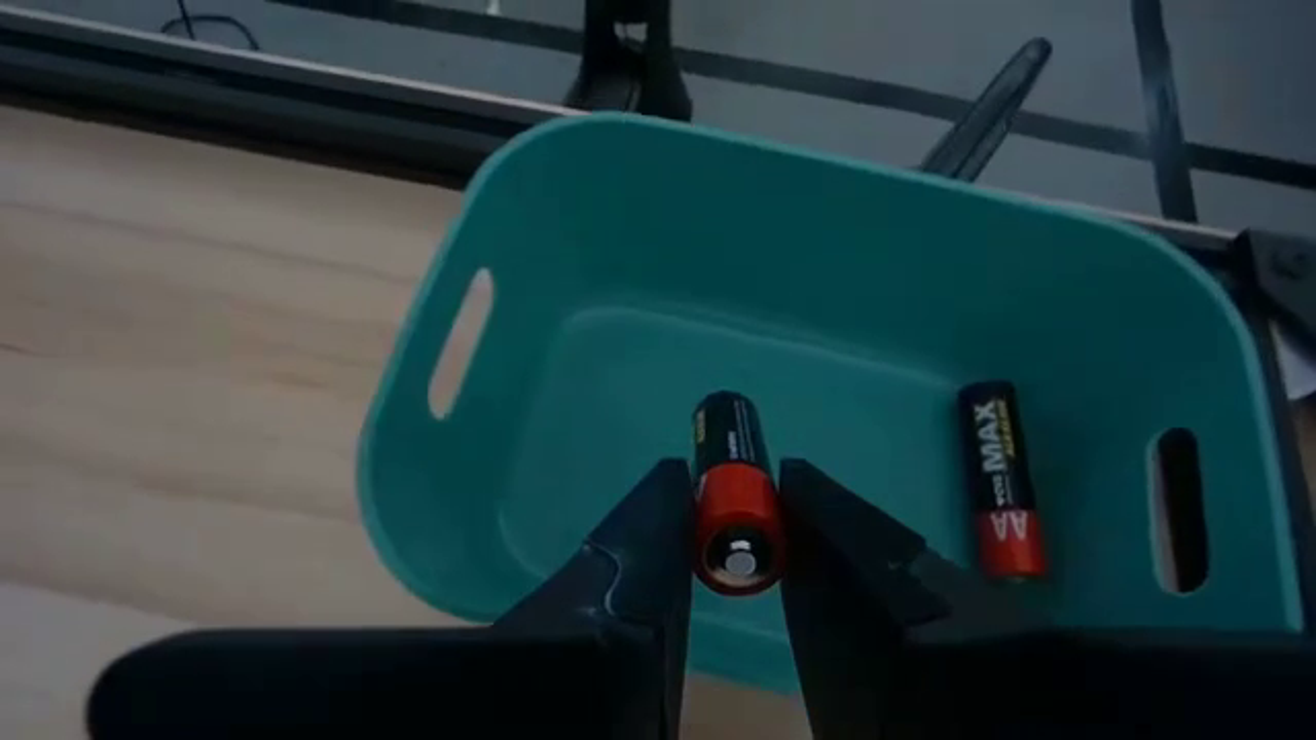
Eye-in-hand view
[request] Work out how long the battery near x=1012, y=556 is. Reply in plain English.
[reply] The estimated length of the battery near x=1012, y=556 is 4.9 centimeters.
